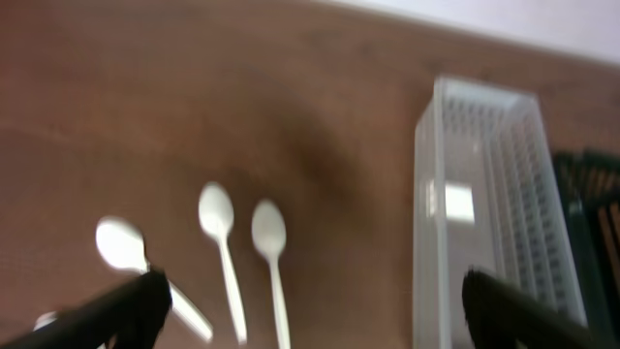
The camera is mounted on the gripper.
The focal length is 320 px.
If you stood in front of the camera facing into its lens, which hand would be on the side of the container at (489, 226): right or left? left
Which side should I shove the white spoon at (216, 214) from, left or right, so it slides out of the frame across the more distant side edge? left
If the gripper is at the image centre, which way, right or left, must it move in the image to reach the white spoon at (216, 214)? left
